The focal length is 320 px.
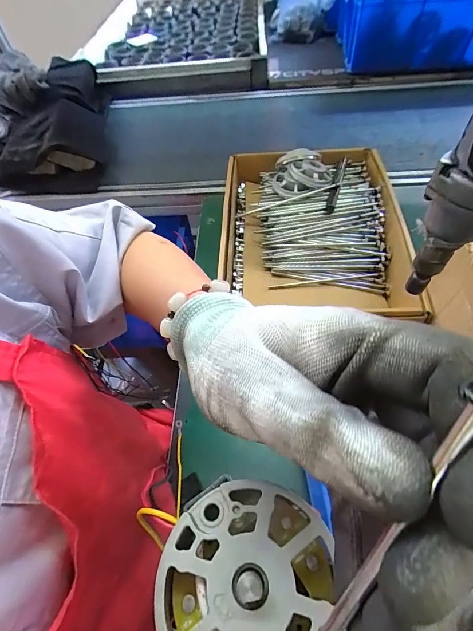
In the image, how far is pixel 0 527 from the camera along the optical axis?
0.545 feet

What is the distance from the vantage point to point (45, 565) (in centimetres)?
18.3

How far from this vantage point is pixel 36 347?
214 mm

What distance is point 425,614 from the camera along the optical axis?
7.2cm

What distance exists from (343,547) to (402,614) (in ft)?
0.132

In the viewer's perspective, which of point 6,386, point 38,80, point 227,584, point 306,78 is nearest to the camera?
point 227,584

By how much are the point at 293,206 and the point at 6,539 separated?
513mm

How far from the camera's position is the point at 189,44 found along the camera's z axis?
1237mm

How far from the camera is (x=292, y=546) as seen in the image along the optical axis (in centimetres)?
14.1

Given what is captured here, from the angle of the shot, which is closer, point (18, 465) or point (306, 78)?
point (18, 465)

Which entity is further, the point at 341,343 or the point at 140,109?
the point at 140,109

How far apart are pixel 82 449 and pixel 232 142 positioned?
95.9 cm

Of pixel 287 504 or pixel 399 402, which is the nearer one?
pixel 399 402

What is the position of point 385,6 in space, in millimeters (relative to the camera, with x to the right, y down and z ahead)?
(391, -811, 844)

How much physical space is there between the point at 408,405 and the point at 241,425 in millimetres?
52

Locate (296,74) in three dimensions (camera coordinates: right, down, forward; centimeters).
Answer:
(18.7, -75.2, 100.5)

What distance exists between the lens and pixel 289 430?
9.3cm

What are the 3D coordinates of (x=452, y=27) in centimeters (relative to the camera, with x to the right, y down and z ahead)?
(61.5, -82.1, 91.8)

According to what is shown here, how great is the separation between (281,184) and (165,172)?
0.477 m

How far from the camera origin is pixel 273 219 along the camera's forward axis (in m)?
0.531

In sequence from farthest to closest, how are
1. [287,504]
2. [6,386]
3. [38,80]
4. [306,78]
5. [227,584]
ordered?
[306,78] > [38,80] > [6,386] > [287,504] > [227,584]

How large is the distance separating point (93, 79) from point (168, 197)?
53.0 cm

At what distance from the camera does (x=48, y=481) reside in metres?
0.183
